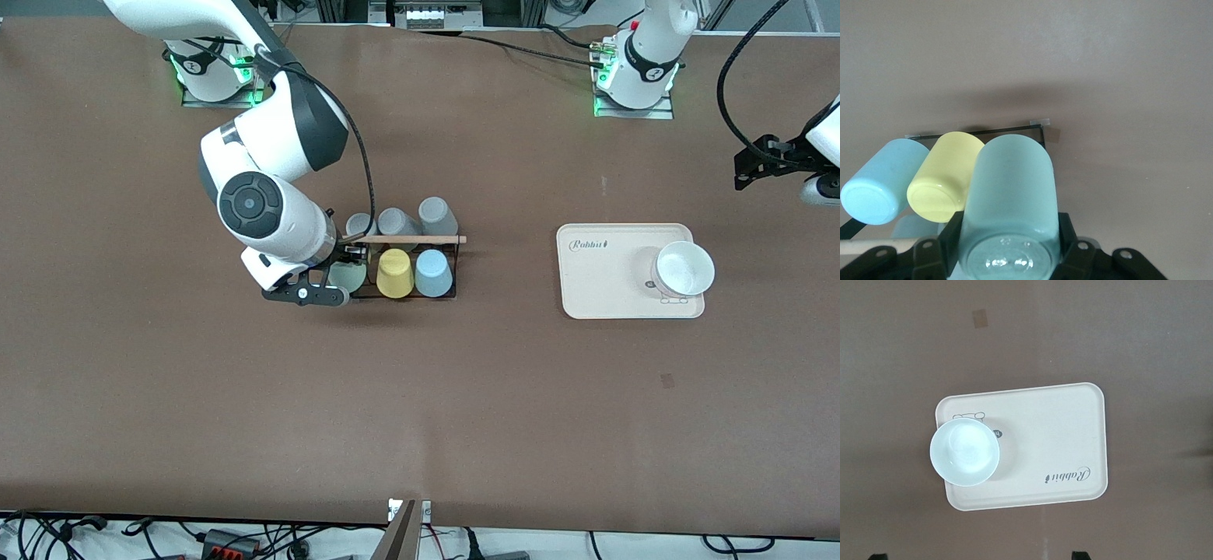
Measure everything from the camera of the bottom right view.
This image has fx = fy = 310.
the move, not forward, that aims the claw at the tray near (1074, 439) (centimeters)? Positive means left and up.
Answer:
[-15, +3]
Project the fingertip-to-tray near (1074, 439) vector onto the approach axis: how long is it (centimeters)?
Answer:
41
